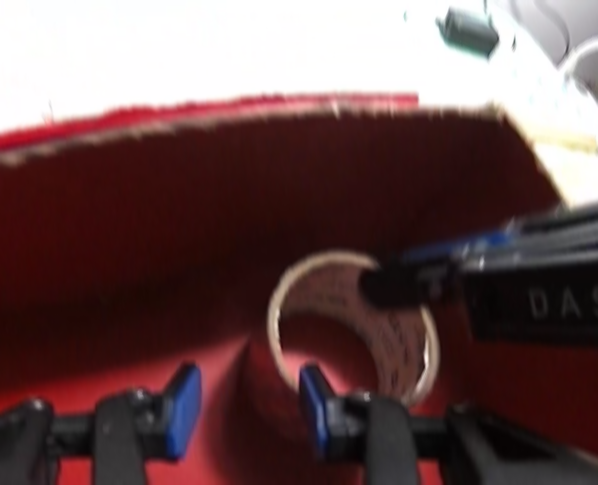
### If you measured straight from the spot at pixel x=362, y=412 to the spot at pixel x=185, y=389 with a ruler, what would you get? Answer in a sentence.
It's about 0.048 metres.

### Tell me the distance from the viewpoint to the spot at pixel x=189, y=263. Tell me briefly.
Looks like 0.243 metres.

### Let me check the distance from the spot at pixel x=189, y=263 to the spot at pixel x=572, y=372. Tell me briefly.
Roughly 0.209 metres.

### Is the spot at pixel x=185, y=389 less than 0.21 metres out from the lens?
Yes

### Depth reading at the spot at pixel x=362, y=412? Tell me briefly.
0.106 metres, roughly.

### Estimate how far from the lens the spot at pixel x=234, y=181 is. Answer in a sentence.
Its depth is about 0.196 metres.

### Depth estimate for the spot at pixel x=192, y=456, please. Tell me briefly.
Close to 0.213 metres.

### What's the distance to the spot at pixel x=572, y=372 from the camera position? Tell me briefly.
0.198 metres, roughly.

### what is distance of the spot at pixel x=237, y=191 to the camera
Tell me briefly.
Depth: 0.203 metres.

